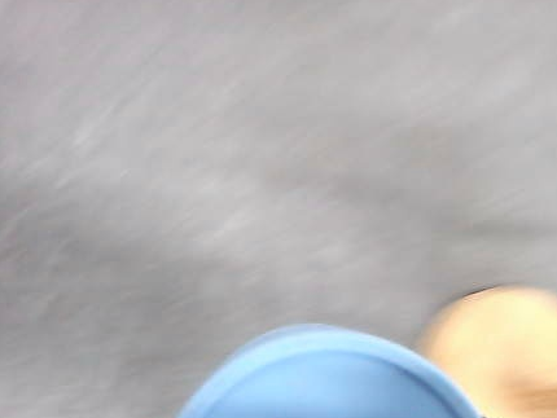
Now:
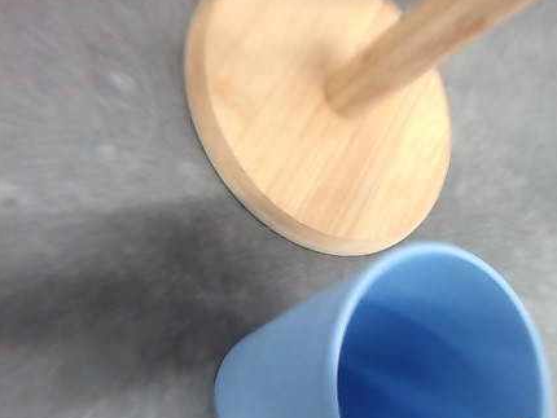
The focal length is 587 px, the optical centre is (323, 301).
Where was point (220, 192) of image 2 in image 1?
out of view
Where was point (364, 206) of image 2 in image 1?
out of view
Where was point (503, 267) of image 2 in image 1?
out of view
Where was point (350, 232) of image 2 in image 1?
out of view
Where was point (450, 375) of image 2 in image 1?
out of view
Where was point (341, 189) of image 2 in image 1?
out of view
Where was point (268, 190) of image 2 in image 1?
out of view
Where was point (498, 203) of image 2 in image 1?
out of view
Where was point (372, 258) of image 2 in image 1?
out of view
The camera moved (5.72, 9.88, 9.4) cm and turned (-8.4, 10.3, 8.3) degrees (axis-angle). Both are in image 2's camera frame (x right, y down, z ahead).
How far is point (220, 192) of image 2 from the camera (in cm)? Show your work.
In image 1: out of view, so can't triangulate
Depth ≈ 26.1 cm
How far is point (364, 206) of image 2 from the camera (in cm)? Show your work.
In image 1: out of view, so can't triangulate
Depth ≈ 28.8 cm
